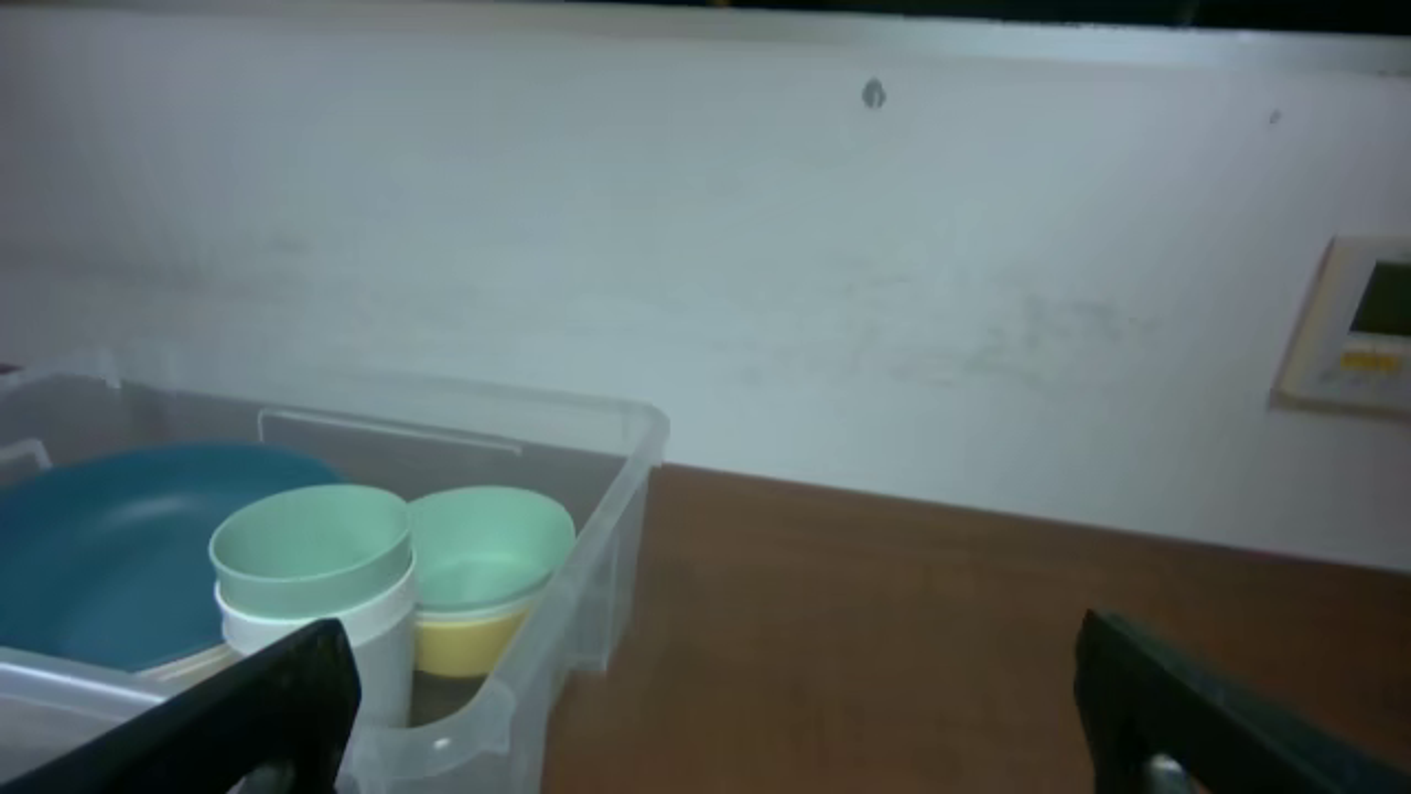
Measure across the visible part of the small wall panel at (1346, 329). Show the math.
True size ≈ 13.1 cm
Opposite edges: (1343, 409), (1350, 237)
Size in pixels = sqrt((1350 - 1343)^2 + (409 - 237)^2) = 172 px
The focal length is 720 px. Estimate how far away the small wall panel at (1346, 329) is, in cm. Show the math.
Depth = focal length * true size / size in pixels = 720 * 13.1 / 172 = 54.8 cm
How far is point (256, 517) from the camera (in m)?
0.314
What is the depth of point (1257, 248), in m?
0.527
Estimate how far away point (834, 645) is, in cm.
44.9
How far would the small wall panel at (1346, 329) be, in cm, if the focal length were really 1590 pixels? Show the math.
Depth = focal length * true size / size in pixels = 1590 * 13.1 / 172 = 121.1 cm
